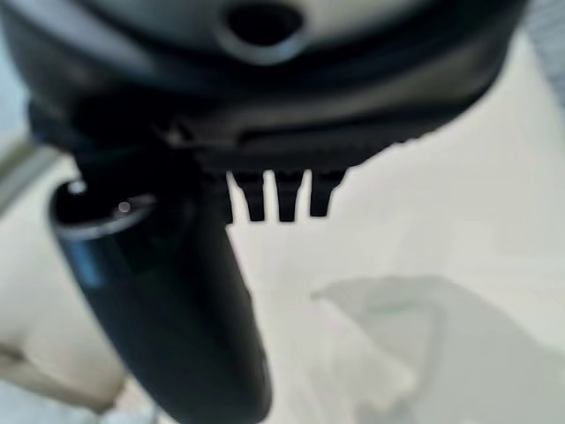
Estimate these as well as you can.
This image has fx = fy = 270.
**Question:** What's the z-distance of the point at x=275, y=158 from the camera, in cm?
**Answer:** ~7.1 centimetres.

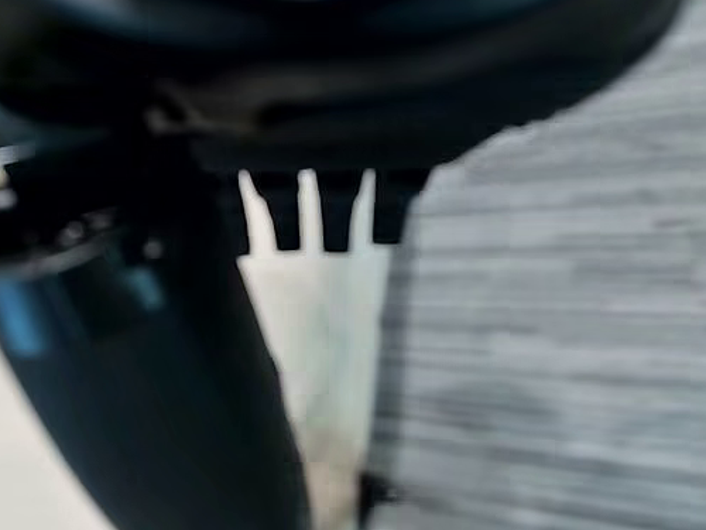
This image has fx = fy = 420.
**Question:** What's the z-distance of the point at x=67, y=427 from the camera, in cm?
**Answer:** ~7.3 centimetres.

